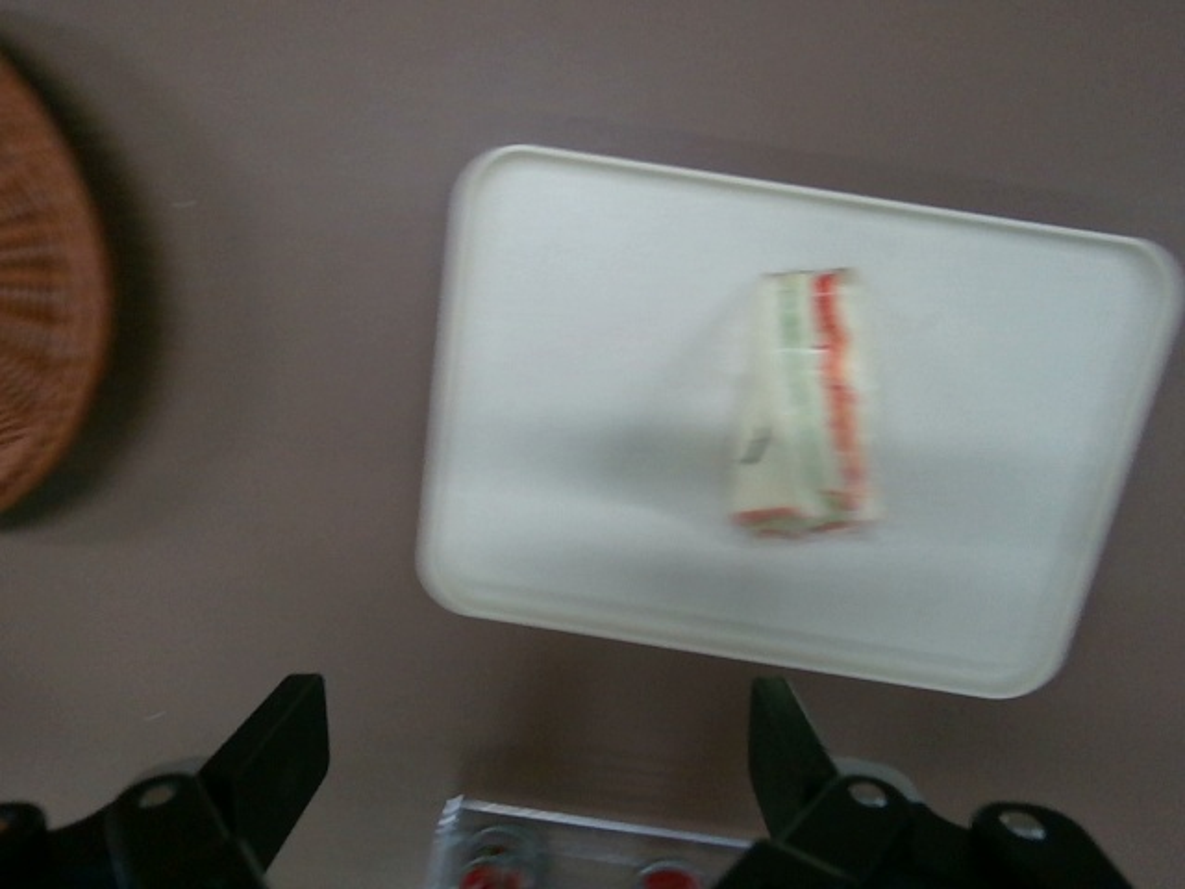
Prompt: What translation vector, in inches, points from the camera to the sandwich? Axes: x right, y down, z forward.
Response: (4.6, -0.5, 15.7)

